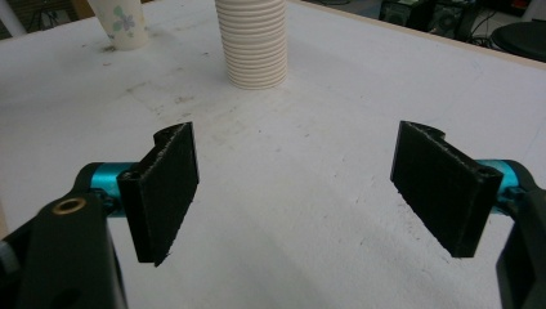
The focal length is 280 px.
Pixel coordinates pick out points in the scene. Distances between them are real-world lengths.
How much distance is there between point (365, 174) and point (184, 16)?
0.468 metres

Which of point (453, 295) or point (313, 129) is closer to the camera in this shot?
point (453, 295)

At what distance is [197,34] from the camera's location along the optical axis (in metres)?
0.450

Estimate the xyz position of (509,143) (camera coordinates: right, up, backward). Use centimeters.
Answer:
(20.3, 0.9, -23.8)

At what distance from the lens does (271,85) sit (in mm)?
320

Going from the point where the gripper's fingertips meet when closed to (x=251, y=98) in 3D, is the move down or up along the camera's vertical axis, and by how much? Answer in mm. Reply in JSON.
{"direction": "up", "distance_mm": 67}

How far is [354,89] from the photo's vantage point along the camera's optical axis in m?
0.311

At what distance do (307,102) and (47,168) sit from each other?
9.83 inches

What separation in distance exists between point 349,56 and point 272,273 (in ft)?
0.994

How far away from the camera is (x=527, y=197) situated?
0.232 ft

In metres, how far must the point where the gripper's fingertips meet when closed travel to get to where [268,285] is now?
0.088

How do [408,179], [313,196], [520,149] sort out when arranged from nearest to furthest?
[408,179]
[313,196]
[520,149]

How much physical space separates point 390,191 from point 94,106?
12.47 inches

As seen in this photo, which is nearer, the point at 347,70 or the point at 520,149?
the point at 520,149

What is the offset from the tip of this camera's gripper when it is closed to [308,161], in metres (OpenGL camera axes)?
(0.021, 0.000, -0.122)

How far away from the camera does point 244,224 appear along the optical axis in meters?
0.194

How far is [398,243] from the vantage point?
17.8cm

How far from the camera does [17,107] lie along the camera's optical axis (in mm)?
318

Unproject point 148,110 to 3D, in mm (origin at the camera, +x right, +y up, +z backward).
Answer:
(-134, 48, -301)

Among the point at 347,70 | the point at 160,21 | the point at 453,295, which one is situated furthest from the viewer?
the point at 160,21

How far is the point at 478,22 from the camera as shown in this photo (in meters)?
1.546

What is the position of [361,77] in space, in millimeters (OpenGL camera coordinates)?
(104, 89, -327)

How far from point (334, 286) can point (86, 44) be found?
1.648 ft

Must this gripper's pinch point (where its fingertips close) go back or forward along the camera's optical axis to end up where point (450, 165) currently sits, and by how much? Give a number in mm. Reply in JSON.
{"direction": "back", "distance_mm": 33}

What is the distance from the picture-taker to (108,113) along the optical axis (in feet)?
0.984

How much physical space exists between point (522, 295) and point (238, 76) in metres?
0.295
